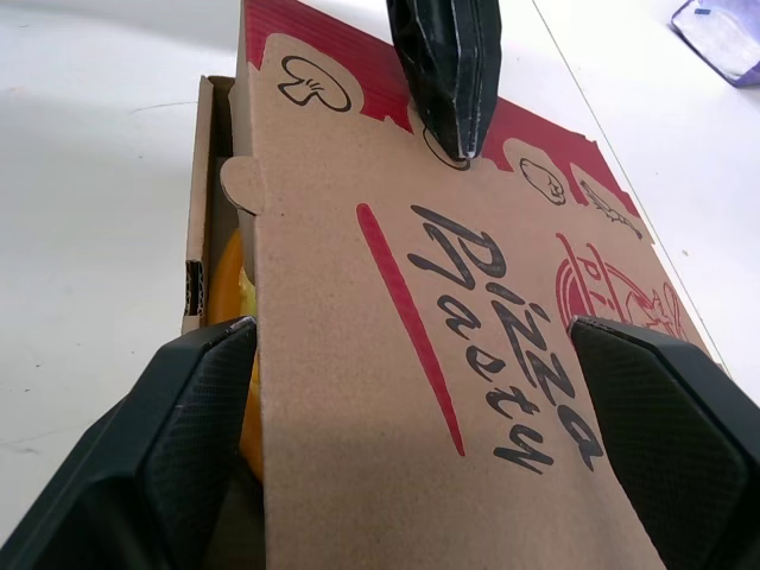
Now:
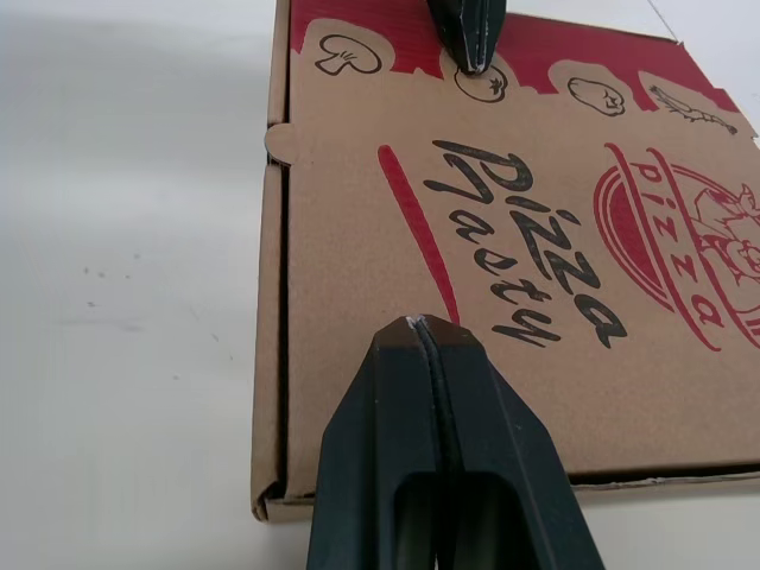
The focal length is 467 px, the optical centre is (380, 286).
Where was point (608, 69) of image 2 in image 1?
[548, 156]
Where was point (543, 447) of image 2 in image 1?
on the gripper
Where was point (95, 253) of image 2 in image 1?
[25, 322]
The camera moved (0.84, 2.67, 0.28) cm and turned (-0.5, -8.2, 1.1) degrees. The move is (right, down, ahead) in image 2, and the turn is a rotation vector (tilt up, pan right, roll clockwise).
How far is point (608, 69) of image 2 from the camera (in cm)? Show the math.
Same point in image 1: (548, 156)
Lens distortion: small
Corrected for the turn = (548, 156) rotated by (0.5, 8.2, -1.1) degrees = (626, 139)
Shift in y = 139 − 69 = 70 px
Pixels from centre = 139 − 286 = -147 px
Depth = (focal length × move down − pixels from centre × move ahead) / shift = (467 × 2.67 − (-147) × 0.28) / 70 = (1246.89 − (-41.16)) / 70 = 1288.05 / 70 = 18.4 cm
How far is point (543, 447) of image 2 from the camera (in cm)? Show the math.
Same point in image 1: it moves with the camera, so can't triangulate
Depth by eye ≈ 6.4 cm
